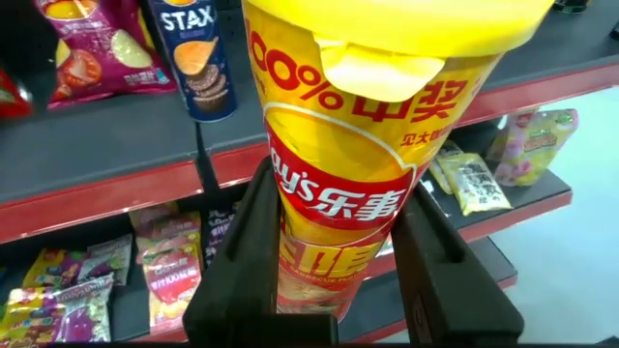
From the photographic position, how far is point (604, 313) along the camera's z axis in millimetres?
1152

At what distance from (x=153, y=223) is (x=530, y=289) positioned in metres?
1.321

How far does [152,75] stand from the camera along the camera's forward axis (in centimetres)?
43.4

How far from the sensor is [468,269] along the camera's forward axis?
2.92 inches

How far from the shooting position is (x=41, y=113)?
1.413 ft

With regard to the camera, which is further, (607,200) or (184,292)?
(607,200)

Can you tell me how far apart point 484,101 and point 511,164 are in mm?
480

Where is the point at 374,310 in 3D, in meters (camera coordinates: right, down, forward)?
(0.220, 0.425, 1.036)

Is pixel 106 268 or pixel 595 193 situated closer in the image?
pixel 106 268

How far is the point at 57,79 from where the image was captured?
43.5 cm

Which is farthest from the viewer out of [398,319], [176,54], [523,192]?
[398,319]

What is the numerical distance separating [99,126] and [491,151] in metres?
0.900

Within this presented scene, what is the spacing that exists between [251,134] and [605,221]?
176.2 centimetres

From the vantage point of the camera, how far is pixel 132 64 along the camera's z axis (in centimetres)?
41.8

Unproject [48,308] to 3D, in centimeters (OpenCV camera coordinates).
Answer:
(-54.5, 26.7, 66.4)

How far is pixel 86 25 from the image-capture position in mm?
390

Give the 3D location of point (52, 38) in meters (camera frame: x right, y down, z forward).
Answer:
(-0.399, -0.226, 0.491)

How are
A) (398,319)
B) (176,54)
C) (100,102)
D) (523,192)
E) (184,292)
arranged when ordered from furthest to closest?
(398,319) > (523,192) > (184,292) > (100,102) > (176,54)

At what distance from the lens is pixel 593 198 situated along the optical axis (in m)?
1.482

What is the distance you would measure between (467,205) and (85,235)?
0.943 metres

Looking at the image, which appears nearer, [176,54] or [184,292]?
[176,54]

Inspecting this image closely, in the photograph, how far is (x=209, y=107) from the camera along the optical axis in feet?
1.248

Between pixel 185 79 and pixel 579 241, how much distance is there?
1663mm
